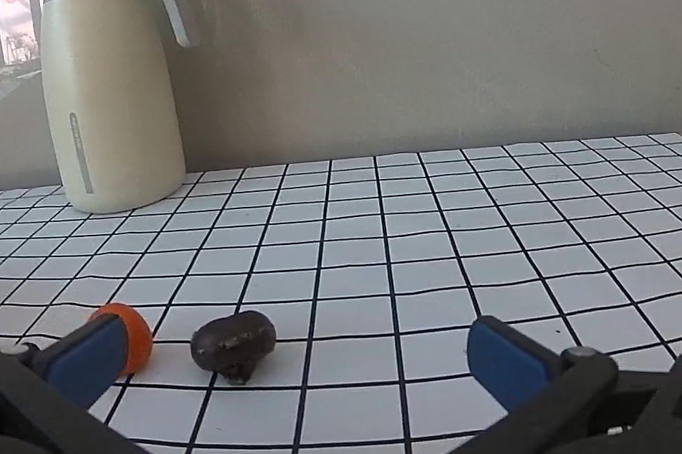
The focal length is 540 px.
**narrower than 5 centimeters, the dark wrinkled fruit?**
Yes.

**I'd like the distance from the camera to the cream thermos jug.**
46.9 centimeters.

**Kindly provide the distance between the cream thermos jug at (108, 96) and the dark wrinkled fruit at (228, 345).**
31.3 centimeters.

